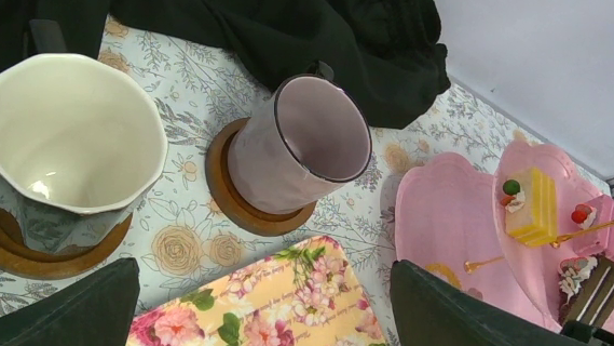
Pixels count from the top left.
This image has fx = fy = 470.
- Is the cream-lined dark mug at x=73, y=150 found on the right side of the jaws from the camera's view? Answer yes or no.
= No.
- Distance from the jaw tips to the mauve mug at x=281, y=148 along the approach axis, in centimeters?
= 15.6
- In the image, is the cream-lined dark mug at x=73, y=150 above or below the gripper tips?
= Above.
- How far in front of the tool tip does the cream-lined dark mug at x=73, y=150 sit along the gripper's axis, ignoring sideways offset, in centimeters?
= 13.7
